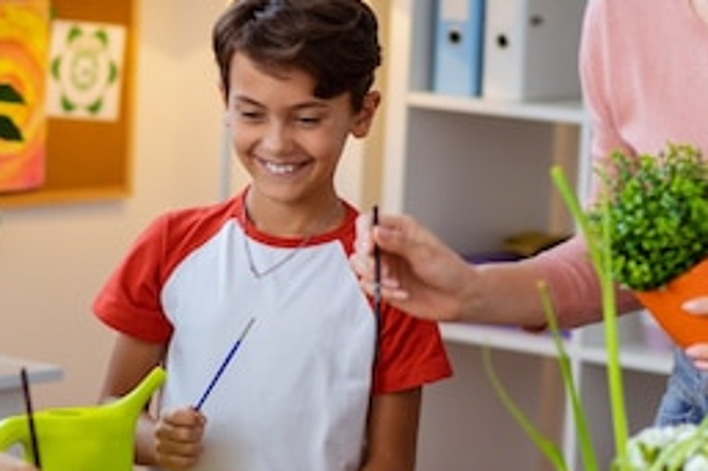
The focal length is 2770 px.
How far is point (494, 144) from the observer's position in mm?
4639

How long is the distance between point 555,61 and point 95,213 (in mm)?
835

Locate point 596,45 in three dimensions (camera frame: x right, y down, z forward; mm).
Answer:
(232, -182, 2653)

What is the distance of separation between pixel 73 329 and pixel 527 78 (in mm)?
907

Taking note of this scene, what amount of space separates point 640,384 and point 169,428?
1.91 meters

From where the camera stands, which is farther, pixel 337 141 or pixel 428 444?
pixel 428 444

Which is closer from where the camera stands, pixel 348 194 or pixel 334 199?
pixel 334 199

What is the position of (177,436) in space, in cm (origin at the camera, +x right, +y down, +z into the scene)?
(-17, 20, 270)

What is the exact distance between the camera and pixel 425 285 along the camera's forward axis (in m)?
2.52

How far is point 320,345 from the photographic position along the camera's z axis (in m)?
2.86

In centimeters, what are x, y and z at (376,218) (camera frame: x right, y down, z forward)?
(2, -1, 246)

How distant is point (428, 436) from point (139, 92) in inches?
30.1

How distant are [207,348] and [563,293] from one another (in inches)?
17.3

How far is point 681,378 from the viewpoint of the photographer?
259 centimetres

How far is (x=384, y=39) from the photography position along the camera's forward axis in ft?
14.8

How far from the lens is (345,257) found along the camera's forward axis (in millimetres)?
2889

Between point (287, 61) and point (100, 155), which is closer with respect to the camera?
point (287, 61)

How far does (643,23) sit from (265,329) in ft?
1.75

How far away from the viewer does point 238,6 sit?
2.91 meters

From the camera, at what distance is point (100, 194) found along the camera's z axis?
4655mm

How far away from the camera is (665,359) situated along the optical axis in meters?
4.14
